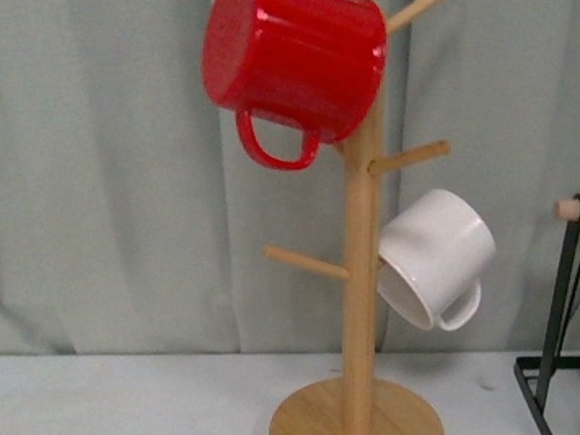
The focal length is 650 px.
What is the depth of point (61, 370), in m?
0.562
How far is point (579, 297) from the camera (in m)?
0.516
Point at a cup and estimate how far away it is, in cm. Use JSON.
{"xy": [292, 56], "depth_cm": 29.1}
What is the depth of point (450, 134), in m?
0.445
